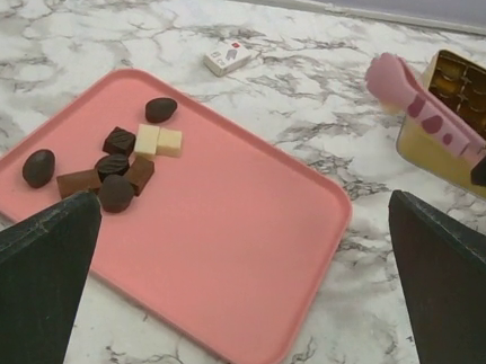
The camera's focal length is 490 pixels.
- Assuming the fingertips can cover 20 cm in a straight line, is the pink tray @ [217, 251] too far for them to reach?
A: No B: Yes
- B
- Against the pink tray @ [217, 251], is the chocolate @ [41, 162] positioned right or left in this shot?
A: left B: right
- A
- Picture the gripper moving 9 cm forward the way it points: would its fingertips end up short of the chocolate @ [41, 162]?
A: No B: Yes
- B
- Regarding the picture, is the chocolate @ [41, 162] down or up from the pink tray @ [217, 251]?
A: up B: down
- A
